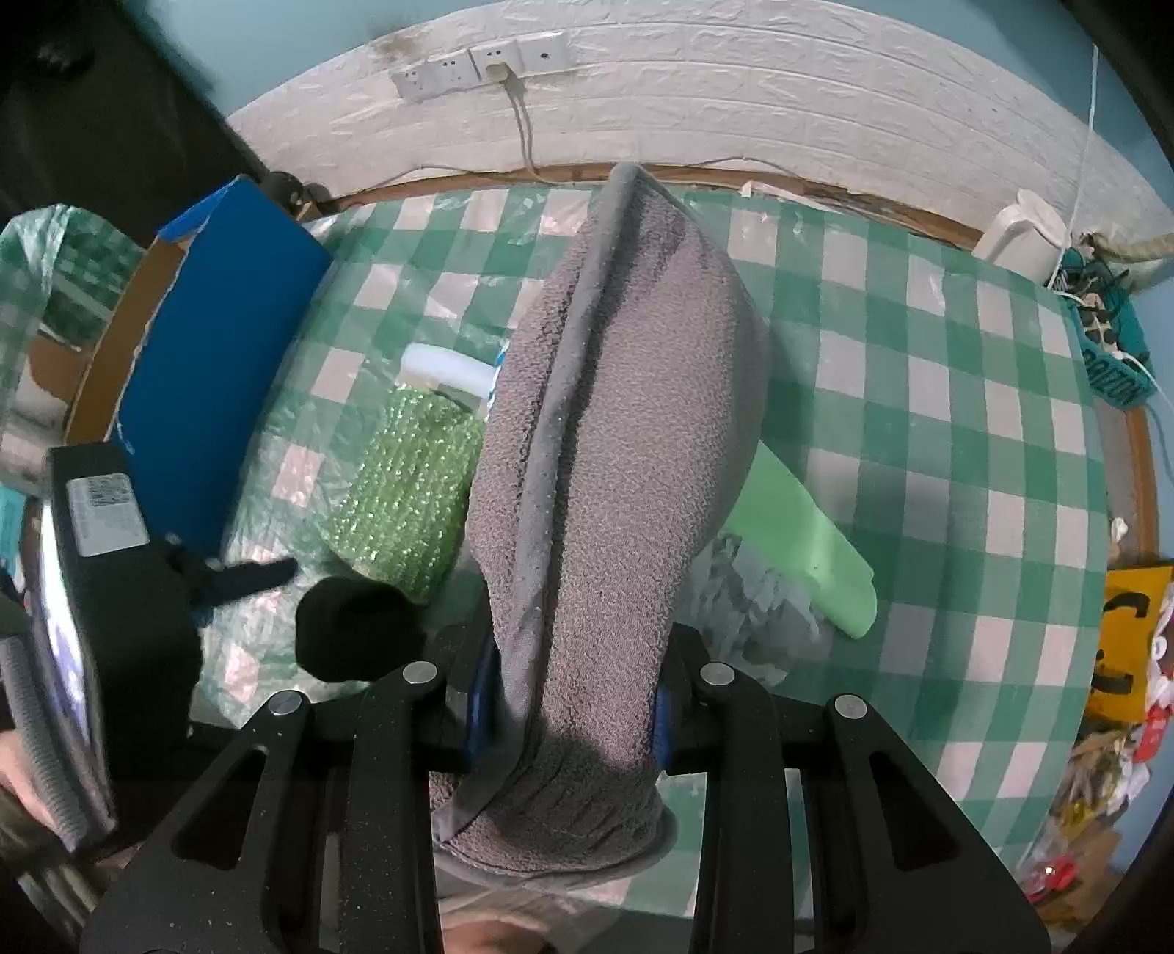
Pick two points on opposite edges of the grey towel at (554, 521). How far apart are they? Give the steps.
True size ≈ 4.9 cm
Edges: (470, 504), (697, 552)
Apparent size = √((697 - 470)² + (552 - 504)²) = 232 px
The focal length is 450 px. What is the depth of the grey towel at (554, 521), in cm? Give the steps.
Depth = focal length × true size / apparent size = 450 × 4.9 / 232 = 9.5 cm
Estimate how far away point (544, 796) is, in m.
0.081
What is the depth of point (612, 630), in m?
0.085
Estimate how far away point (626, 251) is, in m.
0.094
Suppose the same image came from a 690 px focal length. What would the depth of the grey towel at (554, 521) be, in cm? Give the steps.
Depth = focal length × true size / apparent size = 690 × 4.9 / 232 = 14.6 cm
